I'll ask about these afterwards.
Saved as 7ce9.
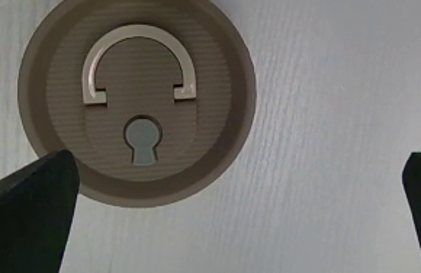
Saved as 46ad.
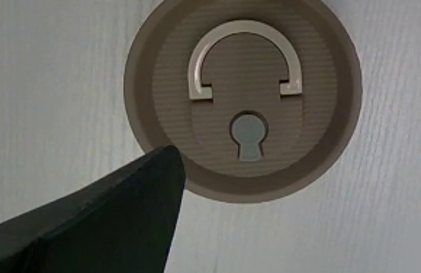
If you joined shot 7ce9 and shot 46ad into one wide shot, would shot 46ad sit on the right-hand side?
no
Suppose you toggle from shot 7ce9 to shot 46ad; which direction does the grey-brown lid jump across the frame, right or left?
right
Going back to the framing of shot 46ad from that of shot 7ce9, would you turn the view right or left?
left
